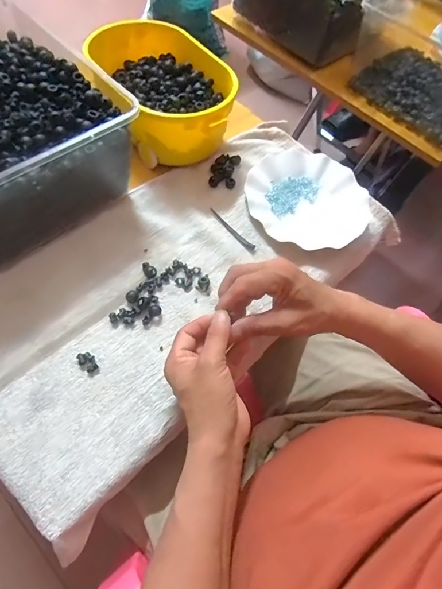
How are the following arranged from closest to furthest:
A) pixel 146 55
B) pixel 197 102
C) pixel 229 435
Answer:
pixel 229 435, pixel 197 102, pixel 146 55

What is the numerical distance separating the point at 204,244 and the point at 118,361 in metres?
0.193

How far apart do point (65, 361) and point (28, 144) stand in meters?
0.246

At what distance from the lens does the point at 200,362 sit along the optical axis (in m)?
0.332

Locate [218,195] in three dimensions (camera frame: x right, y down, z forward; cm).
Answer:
(-0.4, -14.9, 54.1)

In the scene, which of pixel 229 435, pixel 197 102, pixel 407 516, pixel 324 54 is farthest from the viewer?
pixel 324 54

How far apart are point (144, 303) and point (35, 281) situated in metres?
0.142

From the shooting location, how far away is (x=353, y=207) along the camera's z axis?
536 millimetres

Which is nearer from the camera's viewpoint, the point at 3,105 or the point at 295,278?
the point at 295,278

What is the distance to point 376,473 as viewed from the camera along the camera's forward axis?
0.299 m

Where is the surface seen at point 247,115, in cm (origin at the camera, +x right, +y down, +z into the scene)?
(5.0, -33.7, 67.5)

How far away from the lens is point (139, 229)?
499 millimetres

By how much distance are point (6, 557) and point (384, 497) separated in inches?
31.69

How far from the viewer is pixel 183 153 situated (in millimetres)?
534

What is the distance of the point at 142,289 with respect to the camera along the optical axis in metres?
0.447

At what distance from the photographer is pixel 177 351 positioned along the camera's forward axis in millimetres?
366

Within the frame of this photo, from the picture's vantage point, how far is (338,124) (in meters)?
1.316

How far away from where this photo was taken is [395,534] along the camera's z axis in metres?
0.257

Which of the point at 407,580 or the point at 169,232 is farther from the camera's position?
the point at 169,232

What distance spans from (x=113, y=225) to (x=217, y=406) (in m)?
0.306

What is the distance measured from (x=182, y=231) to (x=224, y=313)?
0.182 meters

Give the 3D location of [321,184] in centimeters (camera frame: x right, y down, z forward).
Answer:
(15.7, -17.3, 56.4)

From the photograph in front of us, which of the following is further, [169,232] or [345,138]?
[345,138]
